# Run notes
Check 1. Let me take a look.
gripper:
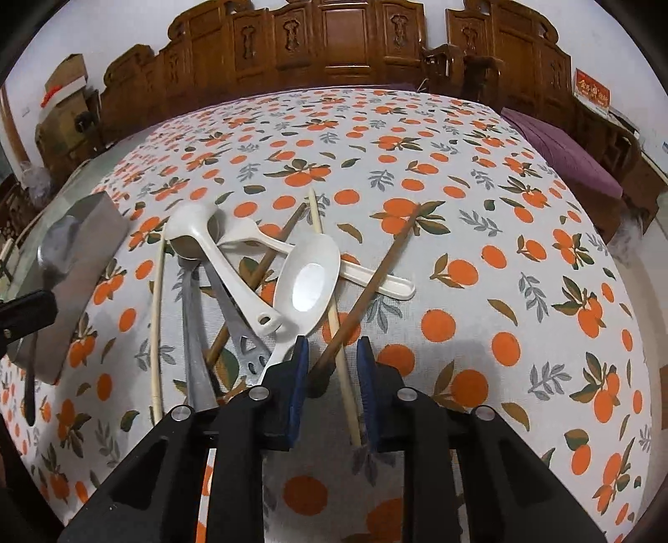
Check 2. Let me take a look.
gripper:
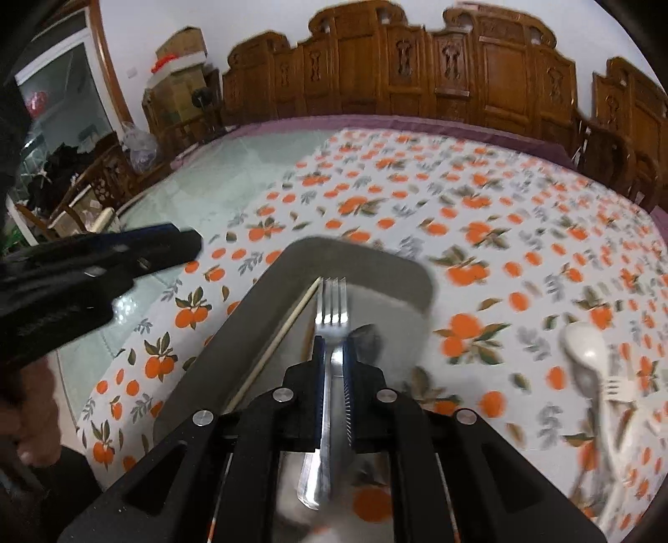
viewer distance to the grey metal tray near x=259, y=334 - 203 millimetres
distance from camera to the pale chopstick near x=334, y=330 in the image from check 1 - 138 millimetres
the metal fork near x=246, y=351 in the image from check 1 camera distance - 130 millimetres
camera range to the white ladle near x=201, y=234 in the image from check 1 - 169 millimetres
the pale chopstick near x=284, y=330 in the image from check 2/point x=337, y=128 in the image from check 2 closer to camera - The pale chopstick near x=284, y=330 in the image from check 2
